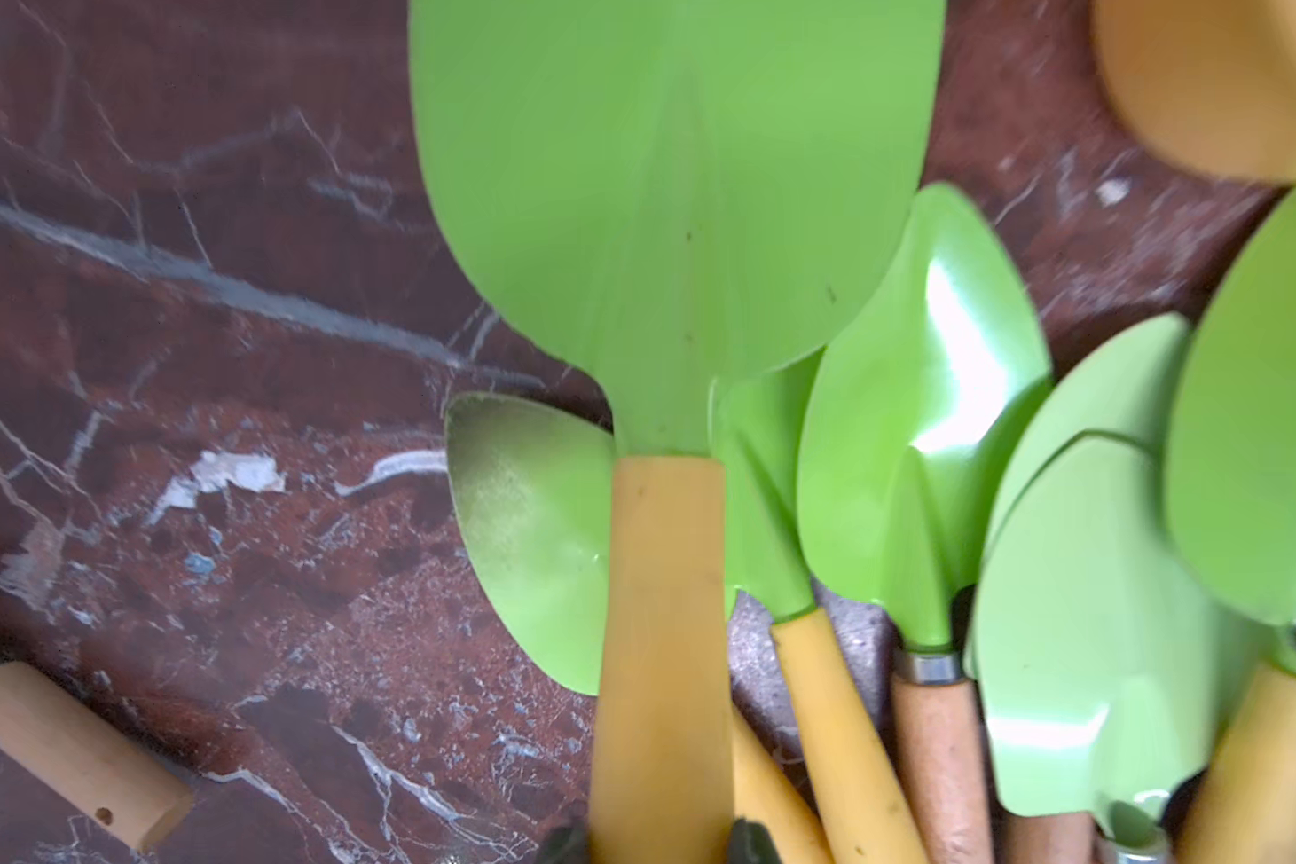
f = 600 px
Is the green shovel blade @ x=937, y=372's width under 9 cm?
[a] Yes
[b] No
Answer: [a] Yes
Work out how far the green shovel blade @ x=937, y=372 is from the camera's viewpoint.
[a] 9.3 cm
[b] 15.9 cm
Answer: [b] 15.9 cm
